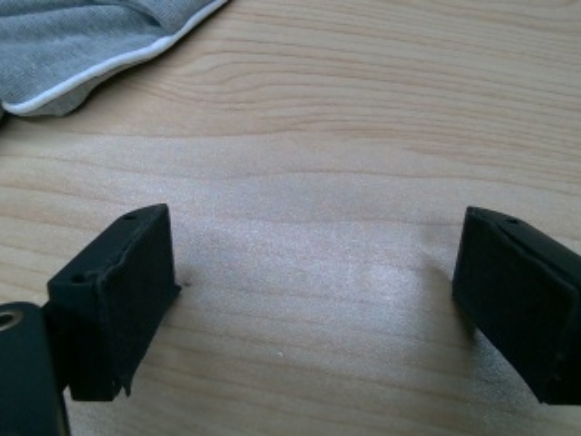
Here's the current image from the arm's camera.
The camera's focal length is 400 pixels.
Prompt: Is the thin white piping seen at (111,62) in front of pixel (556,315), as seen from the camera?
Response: No

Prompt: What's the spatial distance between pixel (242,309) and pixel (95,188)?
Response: My estimate is 0.06 meters.

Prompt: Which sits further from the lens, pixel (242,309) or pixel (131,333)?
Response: It would be pixel (242,309).

